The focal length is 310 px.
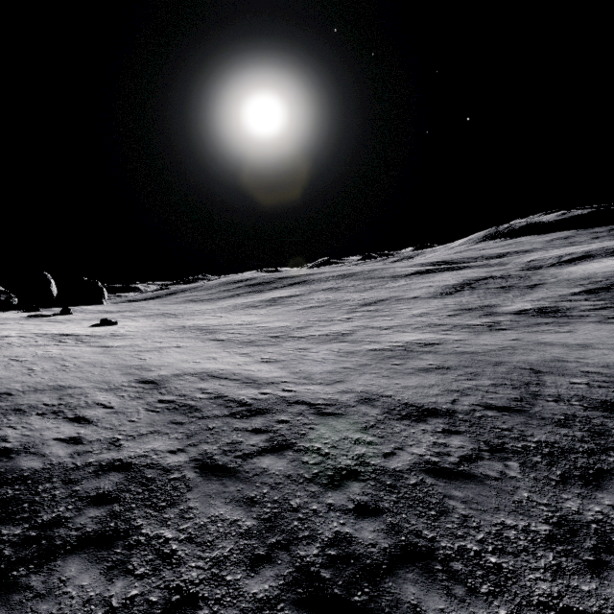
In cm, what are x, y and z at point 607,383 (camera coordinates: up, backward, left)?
(-280, -1126, -1103)

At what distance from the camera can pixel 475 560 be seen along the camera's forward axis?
5.52m

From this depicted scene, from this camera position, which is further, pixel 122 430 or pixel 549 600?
pixel 122 430

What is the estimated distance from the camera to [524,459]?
7.94 metres

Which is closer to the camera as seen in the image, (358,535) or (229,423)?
(358,535)

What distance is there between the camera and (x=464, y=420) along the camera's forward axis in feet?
32.1

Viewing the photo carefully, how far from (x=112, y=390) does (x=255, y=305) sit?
35.6m

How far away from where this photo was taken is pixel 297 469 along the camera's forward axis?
7.84m

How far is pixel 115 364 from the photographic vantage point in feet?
50.3

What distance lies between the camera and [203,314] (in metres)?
41.9

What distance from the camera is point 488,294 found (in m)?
31.4

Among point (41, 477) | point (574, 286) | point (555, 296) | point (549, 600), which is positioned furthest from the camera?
point (574, 286)

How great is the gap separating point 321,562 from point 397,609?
1381 millimetres

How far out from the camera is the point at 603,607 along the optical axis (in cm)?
469

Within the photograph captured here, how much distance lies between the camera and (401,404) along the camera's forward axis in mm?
11062

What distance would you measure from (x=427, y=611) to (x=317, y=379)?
9.15 metres

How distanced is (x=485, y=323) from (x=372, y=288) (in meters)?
28.5

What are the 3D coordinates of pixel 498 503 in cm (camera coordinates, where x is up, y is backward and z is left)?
(-427, -668, -416)

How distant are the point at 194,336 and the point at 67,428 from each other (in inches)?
559

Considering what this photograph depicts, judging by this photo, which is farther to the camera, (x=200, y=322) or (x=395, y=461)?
(x=200, y=322)

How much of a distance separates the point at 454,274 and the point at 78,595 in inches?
2084

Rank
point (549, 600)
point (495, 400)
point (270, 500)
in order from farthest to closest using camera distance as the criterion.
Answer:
point (495, 400)
point (270, 500)
point (549, 600)

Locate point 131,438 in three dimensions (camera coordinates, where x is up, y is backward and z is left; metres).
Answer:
(-3.91, -9.09, 5.19)
